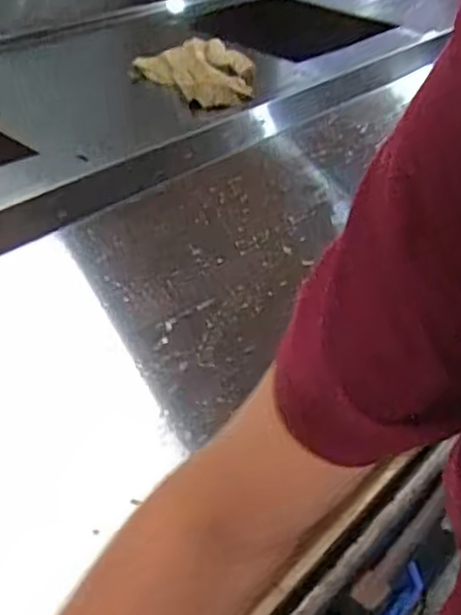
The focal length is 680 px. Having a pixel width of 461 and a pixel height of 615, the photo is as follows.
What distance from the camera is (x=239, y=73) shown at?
2.942ft

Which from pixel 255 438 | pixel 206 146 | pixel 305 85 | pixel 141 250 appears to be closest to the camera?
pixel 255 438

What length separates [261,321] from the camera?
28.56 inches

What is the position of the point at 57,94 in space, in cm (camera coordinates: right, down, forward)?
(-30.4, -37.6, 116.8)

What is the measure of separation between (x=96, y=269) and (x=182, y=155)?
194 mm

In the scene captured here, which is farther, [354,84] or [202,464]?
[354,84]

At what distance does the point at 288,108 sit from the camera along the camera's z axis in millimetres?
938

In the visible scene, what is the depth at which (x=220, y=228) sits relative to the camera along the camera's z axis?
0.794 m

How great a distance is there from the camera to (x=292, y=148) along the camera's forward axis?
0.927 metres

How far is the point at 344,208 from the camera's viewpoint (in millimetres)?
887

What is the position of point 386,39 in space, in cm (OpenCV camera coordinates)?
(27.1, -46.7, 119.3)

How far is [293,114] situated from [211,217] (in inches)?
9.91

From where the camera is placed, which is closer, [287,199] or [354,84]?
[287,199]

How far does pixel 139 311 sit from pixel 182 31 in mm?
756

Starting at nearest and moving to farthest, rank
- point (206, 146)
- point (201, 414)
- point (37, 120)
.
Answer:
point (201, 414), point (206, 146), point (37, 120)

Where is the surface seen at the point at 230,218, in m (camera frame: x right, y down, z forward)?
(0.000, -0.106, 0.810)

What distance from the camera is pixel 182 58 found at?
93.7 centimetres

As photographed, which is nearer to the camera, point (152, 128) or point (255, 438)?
point (255, 438)

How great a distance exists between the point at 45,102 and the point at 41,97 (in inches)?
0.51

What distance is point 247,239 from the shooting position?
801 mm

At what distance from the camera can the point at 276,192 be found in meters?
0.864

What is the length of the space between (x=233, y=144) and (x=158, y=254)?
0.209m

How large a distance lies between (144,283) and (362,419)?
1.447 ft
